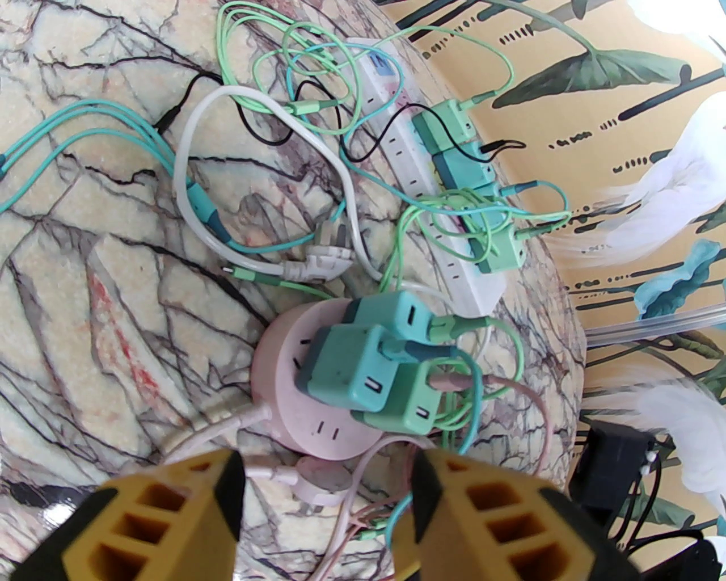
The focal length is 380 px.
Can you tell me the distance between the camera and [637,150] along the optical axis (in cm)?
41.1

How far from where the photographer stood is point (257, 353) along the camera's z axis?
0.21 meters

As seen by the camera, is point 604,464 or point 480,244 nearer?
point 604,464

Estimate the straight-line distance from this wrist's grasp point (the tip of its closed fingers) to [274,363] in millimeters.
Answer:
106

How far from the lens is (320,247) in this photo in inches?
9.25

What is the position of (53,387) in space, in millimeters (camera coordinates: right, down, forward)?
(-136, 53, 140)

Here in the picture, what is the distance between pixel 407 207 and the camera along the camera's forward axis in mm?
326

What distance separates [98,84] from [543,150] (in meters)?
0.60

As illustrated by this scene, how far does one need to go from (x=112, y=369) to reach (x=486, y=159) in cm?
32.4

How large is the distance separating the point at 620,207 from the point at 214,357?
682 millimetres

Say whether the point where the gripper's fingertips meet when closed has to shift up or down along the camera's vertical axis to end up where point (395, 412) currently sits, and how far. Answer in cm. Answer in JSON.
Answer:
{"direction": "down", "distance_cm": 2.3}

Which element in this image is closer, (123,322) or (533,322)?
(123,322)

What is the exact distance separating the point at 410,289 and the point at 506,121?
1.212 feet

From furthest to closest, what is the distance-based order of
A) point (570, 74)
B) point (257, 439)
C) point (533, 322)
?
point (533, 322)
point (570, 74)
point (257, 439)

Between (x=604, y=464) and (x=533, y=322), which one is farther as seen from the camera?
(x=533, y=322)

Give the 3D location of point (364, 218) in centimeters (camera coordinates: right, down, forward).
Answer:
(2.7, -4.9, 30.1)

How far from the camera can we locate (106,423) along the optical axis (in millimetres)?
155

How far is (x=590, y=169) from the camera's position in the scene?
491 millimetres

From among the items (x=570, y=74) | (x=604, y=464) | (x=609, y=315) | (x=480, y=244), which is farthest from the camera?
(x=609, y=315)

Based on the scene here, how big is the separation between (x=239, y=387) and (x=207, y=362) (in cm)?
2.4

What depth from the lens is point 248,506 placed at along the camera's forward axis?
0.637 ft

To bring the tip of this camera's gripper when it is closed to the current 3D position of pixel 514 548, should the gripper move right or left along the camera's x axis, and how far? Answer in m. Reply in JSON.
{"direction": "right", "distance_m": 0.036}

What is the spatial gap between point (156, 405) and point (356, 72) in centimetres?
29.5

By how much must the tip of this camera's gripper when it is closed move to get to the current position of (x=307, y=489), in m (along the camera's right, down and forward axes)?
(-0.008, 0.075, 0.102)

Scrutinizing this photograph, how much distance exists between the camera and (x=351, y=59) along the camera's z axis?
290 millimetres

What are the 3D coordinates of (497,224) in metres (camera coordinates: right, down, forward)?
(0.152, -0.050, 0.320)

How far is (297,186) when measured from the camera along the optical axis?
262 millimetres
